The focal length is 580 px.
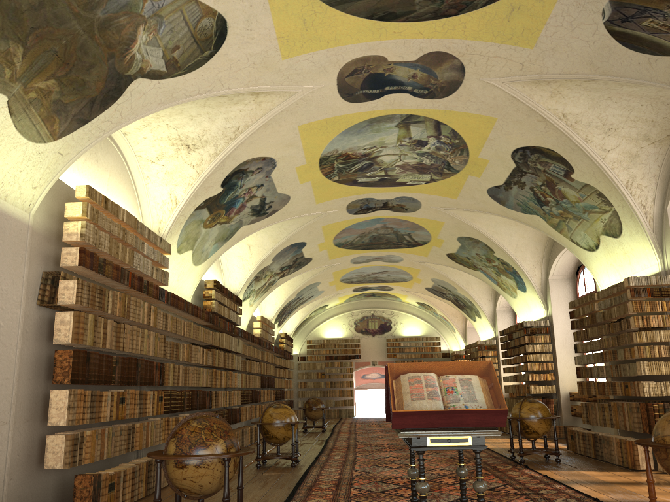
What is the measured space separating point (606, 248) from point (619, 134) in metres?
3.61

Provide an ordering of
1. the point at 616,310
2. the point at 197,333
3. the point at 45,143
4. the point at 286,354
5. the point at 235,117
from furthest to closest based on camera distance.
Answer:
the point at 286,354 → the point at 197,333 → the point at 616,310 → the point at 235,117 → the point at 45,143

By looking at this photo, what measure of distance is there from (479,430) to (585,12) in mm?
6346

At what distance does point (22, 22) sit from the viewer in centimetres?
647

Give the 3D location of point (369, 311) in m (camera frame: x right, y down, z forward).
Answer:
(2.24, 3.19, 37.80)

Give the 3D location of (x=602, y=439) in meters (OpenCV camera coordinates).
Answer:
(5.86, 3.87, 12.69)

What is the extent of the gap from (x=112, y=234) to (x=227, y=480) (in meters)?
4.97

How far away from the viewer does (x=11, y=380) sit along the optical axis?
24.9 feet

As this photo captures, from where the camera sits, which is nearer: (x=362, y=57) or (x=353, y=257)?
(x=362, y=57)

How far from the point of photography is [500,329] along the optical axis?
27382mm

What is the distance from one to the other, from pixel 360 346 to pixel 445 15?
29.6 meters

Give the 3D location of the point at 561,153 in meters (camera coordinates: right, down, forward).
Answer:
(4.90, -2.36, 12.58)

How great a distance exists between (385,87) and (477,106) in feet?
6.59

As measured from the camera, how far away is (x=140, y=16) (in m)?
7.57

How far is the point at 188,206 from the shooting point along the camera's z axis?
1283cm

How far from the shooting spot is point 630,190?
1225 centimetres

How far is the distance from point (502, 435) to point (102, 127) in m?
16.8

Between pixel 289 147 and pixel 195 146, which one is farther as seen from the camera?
pixel 289 147

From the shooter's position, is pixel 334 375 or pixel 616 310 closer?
pixel 616 310

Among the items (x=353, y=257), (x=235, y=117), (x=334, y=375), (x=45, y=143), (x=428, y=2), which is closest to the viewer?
(x=45, y=143)

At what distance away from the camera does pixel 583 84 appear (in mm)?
10482

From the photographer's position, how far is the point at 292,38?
9.41 metres

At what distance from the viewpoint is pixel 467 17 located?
30.4ft
